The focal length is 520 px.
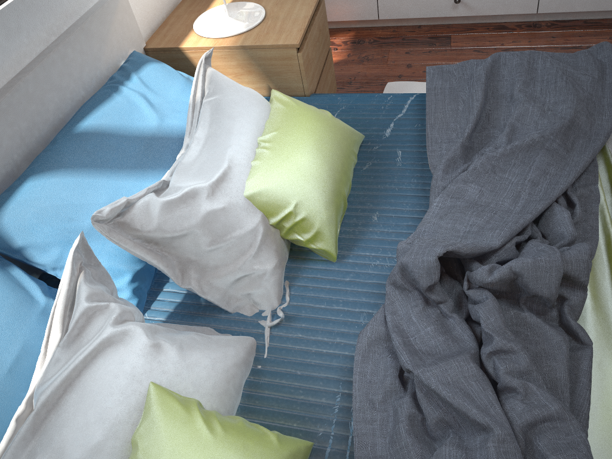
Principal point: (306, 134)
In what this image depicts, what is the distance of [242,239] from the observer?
1229 millimetres

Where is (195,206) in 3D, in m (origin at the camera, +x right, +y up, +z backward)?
(-0.25, -0.16, -1.20)

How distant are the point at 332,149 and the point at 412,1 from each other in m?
1.52

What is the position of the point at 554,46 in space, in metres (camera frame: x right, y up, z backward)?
(1.16, 0.41, -2.43)

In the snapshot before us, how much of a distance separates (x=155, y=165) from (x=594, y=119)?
3.96 feet

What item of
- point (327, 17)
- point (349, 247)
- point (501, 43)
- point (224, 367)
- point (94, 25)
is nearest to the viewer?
point (224, 367)

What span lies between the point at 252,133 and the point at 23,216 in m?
0.58

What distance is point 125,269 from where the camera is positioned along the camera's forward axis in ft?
4.13

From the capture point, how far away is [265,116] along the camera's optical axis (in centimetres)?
149

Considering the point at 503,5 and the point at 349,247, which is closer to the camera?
the point at 349,247

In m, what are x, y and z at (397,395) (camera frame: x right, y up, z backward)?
(0.17, -0.48, -0.96)

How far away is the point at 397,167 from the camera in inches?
60.5

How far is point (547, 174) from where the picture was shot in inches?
49.0

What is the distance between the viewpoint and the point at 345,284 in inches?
49.4

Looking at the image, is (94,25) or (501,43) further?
(501,43)

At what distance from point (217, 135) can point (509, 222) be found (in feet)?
2.46

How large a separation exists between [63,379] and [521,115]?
1219 millimetres

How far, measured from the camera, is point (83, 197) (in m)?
1.29

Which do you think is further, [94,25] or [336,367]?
[94,25]

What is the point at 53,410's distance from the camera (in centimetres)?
89

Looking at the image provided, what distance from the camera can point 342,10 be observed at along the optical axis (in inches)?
109

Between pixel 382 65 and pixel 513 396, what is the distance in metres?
1.82

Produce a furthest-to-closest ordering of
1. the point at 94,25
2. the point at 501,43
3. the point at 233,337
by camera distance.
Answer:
the point at 501,43, the point at 94,25, the point at 233,337
